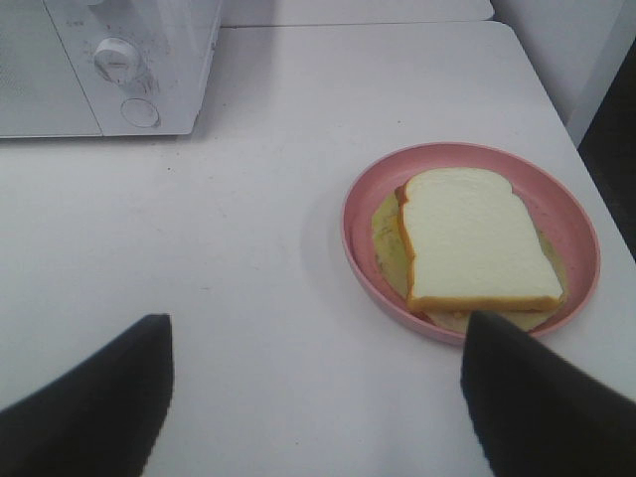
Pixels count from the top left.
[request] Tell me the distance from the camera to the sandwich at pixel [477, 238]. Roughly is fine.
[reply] 39 cm
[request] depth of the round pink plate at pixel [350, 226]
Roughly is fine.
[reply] 44 cm
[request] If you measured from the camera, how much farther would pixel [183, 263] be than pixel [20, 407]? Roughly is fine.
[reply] 36 cm
